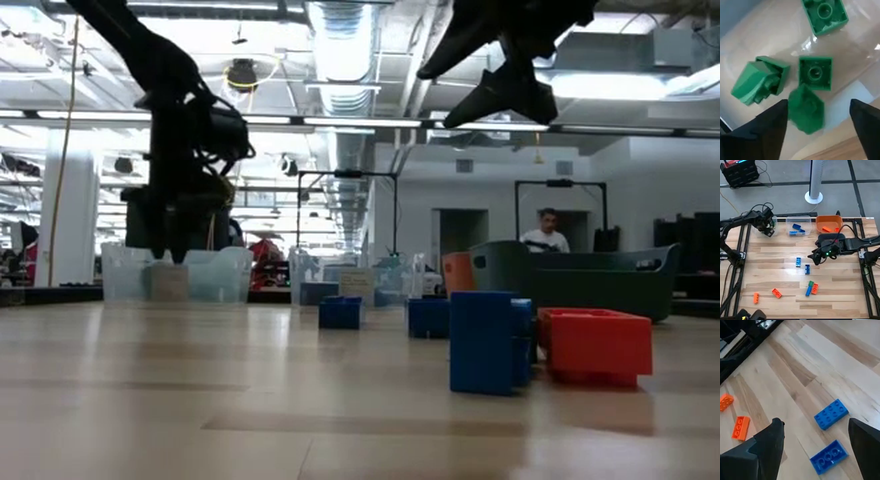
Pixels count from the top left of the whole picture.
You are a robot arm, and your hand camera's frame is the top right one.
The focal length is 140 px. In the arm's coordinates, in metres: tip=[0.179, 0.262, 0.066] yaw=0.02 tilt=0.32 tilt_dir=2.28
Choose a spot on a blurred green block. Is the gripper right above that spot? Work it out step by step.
Blurred green block: at (805, 110)
Where the gripper would land: (825, 92)
Error right in the image ≈ -0.013 m
Error up in the image ≈ -0.008 m
Image right, in the arm's axes = (cos(yaw), sin(yaw)) = (cos(0.02), sin(0.02)) = (1.000, 0.020)
Image up, in the arm's axes = (-sin(yaw), cos(yaw)) = (-0.020, 1.000)
Move = error right × image right + error up × image up = -0.013 × (1.000, 0.020) + (-0.008) × (-0.020, 1.000) = (-0.013, -0.008) m
New position = tip + move = (0.179, 0.262) + (-0.013, -0.008) = (0.166, 0.254) m
Distance to move = √((-0.013)² + (-0.008)²) = 0.015 m
Lined up (within 0.02 m)? 0.015 < 0.02, so yes
